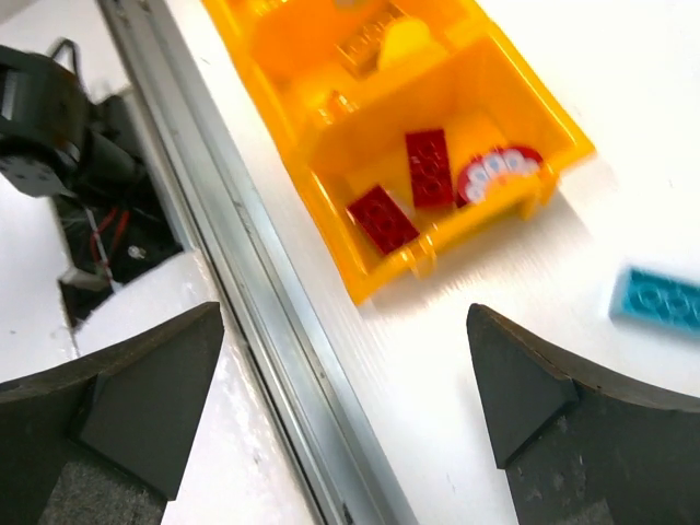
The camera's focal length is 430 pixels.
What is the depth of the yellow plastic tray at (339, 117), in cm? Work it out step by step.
Physical span: about 18.2 cm
Edges: (281, 154), (507, 39)
Span in pixels = sqrt((507 - 281)^2 + (154 - 39)^2) = 254 px
Distance from the camera = focal length * physical span / span in pixels = 430 * 18.2 / 254 = 30.8 cm
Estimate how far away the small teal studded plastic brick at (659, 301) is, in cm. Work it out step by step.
Physical span: about 3.2 cm
Edges: (654, 323), (666, 276)
Span in pixels = sqrt((666 - 654)^2 + (323 - 276)^2) = 49 px
Distance from the camera = focal length * physical span / span in pixels = 430 * 3.2 / 49 = 28.1 cm
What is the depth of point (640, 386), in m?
0.078
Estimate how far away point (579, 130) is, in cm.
25.7
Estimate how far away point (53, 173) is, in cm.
31.2
